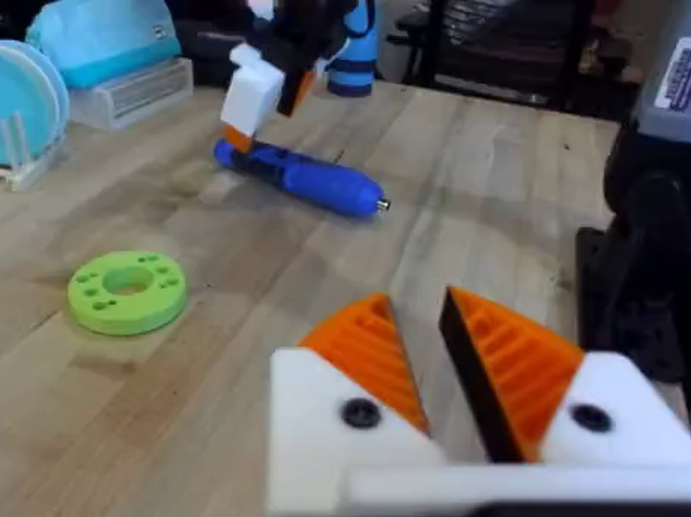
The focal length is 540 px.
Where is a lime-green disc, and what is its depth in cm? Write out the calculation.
Pixel: (129, 286)
Edge pixels: (68, 293), (186, 293)
Span in the image = 186 - 68 = 118 px
Actual span ~ 8.8 cm
Distance = focal length * actual span / span in the image = 540 * 8.8 / 118 = 40.3 cm
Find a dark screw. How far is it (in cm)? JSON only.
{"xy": [350, 413], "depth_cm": 11.7}
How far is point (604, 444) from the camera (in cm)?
10.6
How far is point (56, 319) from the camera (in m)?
0.417
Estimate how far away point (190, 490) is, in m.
0.309
